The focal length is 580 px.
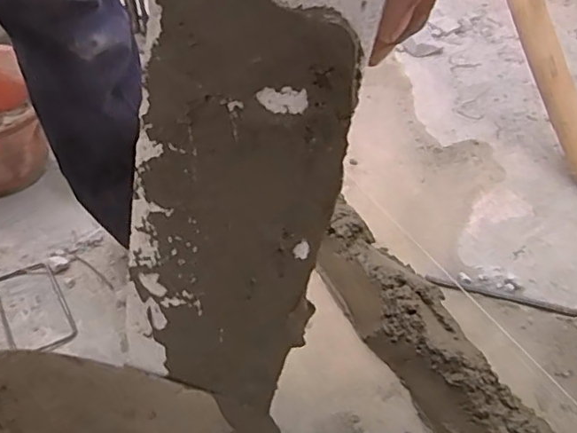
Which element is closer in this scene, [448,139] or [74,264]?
[74,264]

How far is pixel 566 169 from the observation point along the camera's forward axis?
1028mm

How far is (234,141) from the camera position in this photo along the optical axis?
20.8 cm

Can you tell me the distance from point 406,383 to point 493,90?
0.72 meters

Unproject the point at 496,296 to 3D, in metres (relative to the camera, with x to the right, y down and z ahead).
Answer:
(0.304, 0.117, 0.826)

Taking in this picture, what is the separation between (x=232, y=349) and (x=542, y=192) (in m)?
0.87

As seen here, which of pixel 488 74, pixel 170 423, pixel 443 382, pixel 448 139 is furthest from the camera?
pixel 488 74

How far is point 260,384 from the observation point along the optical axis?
0.896ft

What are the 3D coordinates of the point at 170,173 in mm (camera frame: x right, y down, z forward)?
(-44, -16, 220)

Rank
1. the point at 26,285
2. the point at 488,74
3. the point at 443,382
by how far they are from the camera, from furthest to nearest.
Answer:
1. the point at 488,74
2. the point at 26,285
3. the point at 443,382

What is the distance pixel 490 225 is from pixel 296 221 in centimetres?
78.2

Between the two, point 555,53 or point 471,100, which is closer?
point 555,53

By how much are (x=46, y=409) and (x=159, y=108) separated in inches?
6.41

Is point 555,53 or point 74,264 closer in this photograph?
point 74,264

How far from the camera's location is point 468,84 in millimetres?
1184

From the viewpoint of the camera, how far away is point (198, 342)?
267 mm

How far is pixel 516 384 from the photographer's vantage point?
0.73 meters

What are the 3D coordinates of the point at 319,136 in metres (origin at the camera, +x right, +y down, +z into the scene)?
(0.011, -0.028, 0.202)

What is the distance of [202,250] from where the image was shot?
0.778 feet

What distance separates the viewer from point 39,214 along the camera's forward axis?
909 millimetres

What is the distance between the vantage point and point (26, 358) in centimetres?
27.4

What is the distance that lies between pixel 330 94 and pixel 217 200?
62 millimetres

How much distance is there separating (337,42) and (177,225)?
98mm
